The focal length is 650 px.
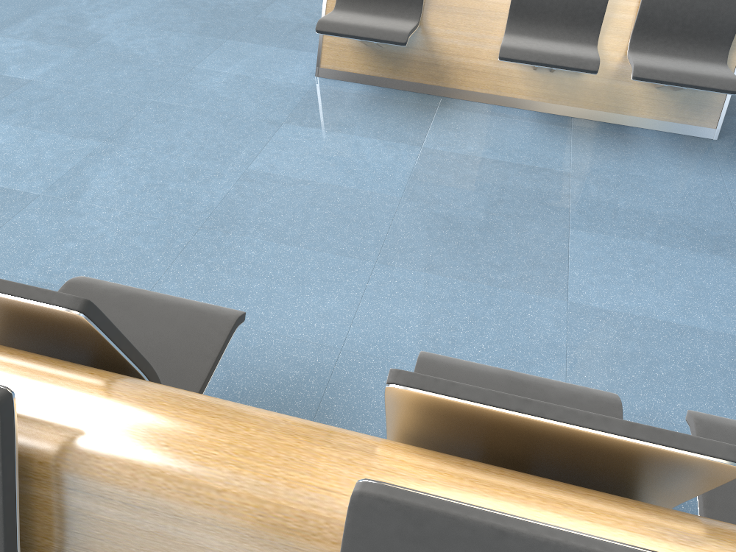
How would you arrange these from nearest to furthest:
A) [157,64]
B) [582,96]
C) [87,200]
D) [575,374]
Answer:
[575,374]
[87,200]
[582,96]
[157,64]

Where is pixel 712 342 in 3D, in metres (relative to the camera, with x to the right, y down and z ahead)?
(1.22, 0.24, 2.31)

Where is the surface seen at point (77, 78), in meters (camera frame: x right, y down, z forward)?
(-1.64, -1.12, 3.69)

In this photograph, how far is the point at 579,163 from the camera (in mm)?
3253

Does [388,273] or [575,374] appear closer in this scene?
[575,374]

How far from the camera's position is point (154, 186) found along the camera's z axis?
2879 mm

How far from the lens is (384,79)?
12.5 ft

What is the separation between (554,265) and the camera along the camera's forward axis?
8.54ft

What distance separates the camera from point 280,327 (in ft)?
7.38

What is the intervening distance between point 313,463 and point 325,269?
63.4 inches

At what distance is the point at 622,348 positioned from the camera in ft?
7.42

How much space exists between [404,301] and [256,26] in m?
2.90

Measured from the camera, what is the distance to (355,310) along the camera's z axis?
233 cm

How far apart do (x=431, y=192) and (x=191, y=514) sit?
2.24 m

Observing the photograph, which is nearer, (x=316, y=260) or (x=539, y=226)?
(x=316, y=260)

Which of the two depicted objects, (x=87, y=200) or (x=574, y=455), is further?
(x=87, y=200)

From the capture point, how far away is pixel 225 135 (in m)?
3.27

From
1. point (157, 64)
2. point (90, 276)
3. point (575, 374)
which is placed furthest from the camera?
point (157, 64)

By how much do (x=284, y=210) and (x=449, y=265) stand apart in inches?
29.6

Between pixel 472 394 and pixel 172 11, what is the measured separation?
14.8 ft

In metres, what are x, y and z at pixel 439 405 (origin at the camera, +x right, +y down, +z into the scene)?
(0.10, 0.19, 0.93)

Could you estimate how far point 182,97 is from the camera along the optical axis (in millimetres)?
3576

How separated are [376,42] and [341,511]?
9.65 ft
